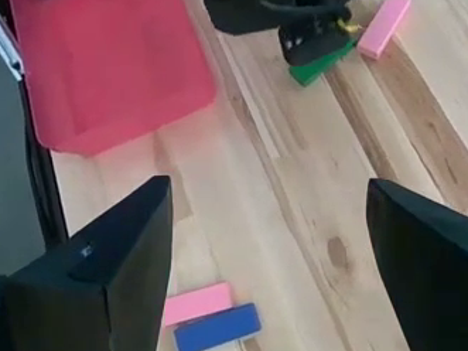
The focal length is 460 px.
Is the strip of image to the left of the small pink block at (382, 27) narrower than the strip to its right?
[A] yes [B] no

[B]

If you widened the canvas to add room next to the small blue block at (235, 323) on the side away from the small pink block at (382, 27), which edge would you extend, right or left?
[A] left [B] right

[A]

